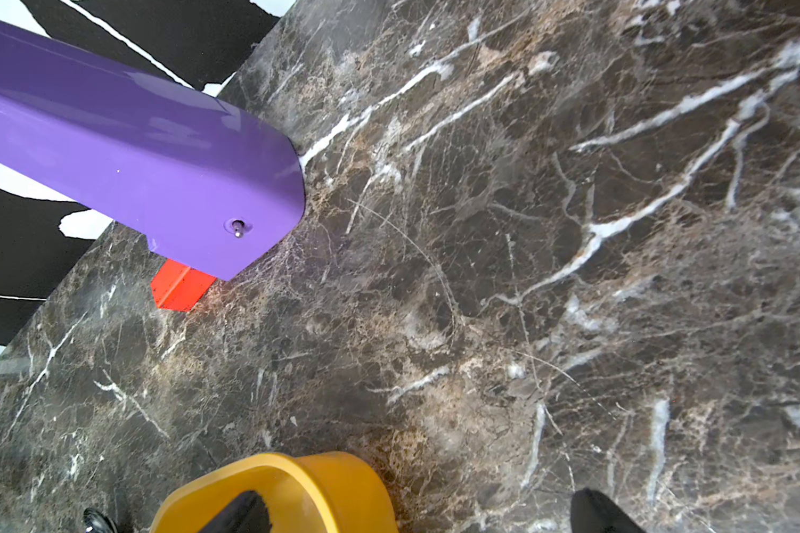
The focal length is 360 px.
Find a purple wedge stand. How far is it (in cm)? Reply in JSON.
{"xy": [152, 152], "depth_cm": 20.9}
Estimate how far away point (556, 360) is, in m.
0.188
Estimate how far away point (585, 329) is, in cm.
18.4
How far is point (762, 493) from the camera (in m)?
0.146
